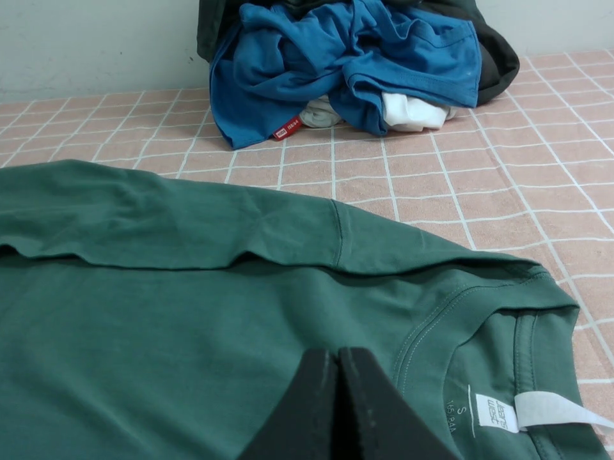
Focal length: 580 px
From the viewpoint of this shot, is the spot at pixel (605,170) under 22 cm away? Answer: No
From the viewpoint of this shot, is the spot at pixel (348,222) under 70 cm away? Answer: Yes
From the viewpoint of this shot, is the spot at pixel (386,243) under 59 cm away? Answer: Yes
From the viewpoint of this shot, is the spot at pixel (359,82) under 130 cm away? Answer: Yes
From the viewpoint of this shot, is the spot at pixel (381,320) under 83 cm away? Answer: Yes
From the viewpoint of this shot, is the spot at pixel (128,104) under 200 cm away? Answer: Yes
